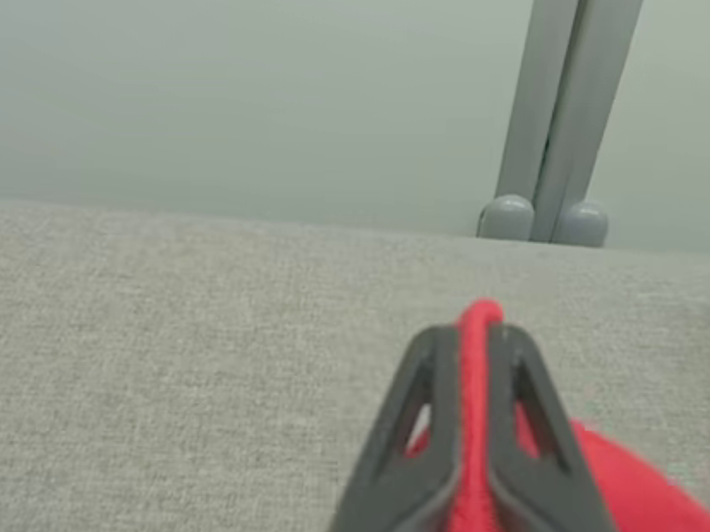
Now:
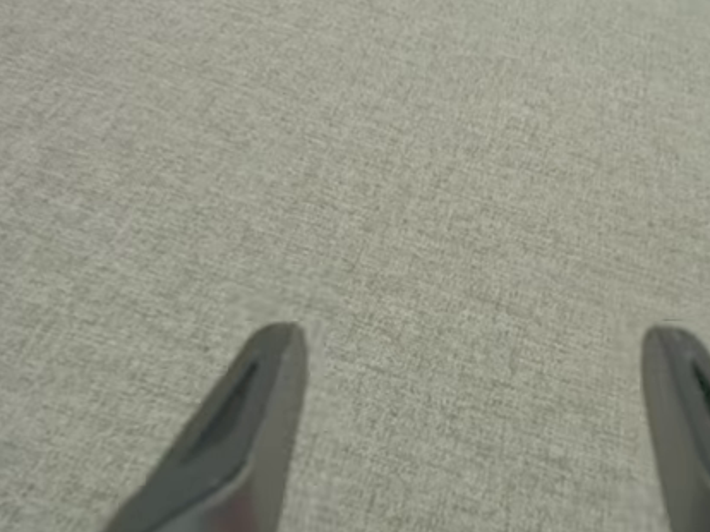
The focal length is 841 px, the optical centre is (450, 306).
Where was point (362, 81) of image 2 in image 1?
out of view
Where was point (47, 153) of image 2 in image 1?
out of view
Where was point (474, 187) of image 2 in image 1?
out of view
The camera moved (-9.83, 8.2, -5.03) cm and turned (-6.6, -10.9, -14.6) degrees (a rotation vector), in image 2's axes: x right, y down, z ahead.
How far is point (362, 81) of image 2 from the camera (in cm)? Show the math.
In image 1: out of view, so can't triangulate
Depth by eye ≈ 25.0 cm
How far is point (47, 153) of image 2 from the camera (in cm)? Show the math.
In image 1: out of view, so can't triangulate
Depth by eye ≈ 20.3 cm
